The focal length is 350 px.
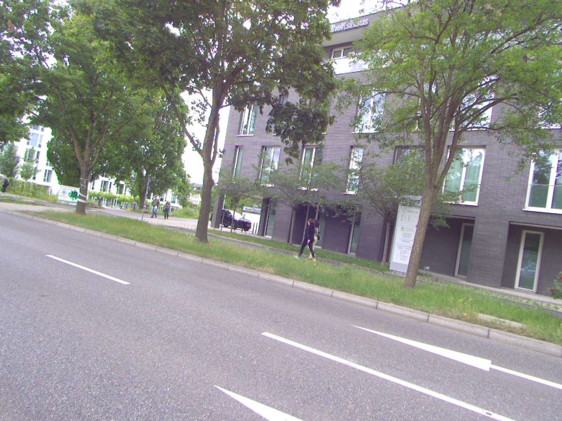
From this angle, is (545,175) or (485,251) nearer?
(485,251)

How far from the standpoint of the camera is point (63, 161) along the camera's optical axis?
30.8 m

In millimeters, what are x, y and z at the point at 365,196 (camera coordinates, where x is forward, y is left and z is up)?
(16472, -4066, 628)

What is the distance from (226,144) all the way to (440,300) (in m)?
22.2

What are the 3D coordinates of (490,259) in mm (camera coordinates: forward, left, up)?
(14806, -9314, -2111)

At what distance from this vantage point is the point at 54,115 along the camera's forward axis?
67.3ft

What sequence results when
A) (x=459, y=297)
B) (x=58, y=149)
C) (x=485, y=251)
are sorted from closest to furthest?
(x=459, y=297)
(x=485, y=251)
(x=58, y=149)

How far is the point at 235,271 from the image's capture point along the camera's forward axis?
8.86 meters

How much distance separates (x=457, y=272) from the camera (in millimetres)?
17115

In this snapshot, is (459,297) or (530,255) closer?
(459,297)

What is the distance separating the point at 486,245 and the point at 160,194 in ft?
99.8

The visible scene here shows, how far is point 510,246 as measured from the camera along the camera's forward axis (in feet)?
51.1

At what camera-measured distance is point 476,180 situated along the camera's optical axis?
629 inches

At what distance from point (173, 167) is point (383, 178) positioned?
2701 centimetres

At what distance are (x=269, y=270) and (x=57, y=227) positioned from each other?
31.5 feet

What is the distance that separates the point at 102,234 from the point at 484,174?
1599 centimetres

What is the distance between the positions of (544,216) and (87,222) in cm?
1874

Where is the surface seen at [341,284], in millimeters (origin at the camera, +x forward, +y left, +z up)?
(7632, -1357, -1600)

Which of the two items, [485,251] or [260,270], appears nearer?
[260,270]

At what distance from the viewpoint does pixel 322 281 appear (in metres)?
7.84

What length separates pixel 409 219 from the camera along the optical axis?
13.3 meters

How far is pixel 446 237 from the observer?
57.1 feet

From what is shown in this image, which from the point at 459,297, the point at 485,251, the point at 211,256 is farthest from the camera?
the point at 485,251
